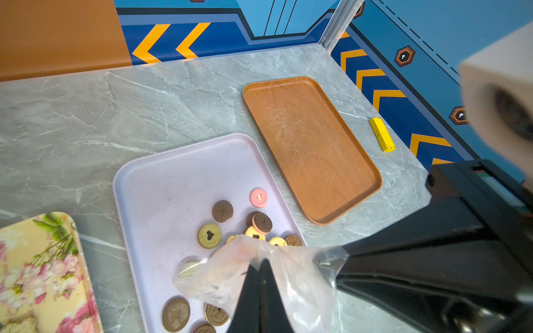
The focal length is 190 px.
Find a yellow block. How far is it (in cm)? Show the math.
Pixel: (376, 123)
Endpoints: (374, 117), (390, 151)
Size in pixels = sqrt((390 - 374)^2 + (151 - 117)^2) = 38 px
Physical size: about 9.2 cm
Distance = focal length * physical size / size in pixels = 190 * 9.2 / 38 = 46.0 cm
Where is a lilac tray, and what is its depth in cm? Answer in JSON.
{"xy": [169, 186], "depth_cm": 27.5}
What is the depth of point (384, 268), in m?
0.092
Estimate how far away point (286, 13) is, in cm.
48.0
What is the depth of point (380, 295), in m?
0.106
